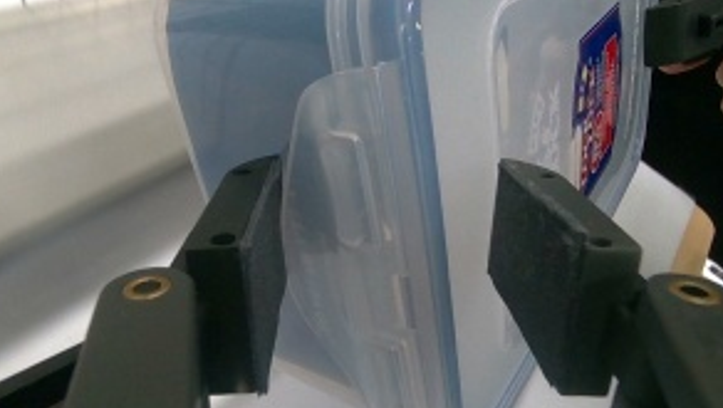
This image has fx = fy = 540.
Q: Please report the distance between the lens and pixel [256, 208]. Use inches. A rough figure will do. Just the number.
A: 4
Q: For pixel [600, 134] and pixel [387, 389], which is farther from the camera?
A: pixel [600, 134]
Q: i need the depth for pixel [231, 8]
Use inches. A rough figure will do. Just the number.
A: 5
Q: Pixel [199, 97] or pixel [545, 87]: which one is farther away from the camera?
A: pixel [545, 87]
Q: the depth at pixel [355, 265] in inches? A rough figure will do. Just the number.
A: 5
Q: Judging from the image, how far is pixel [387, 389] from pixel [231, 8] in inches? A rough figure will do. Just the number.
A: 4
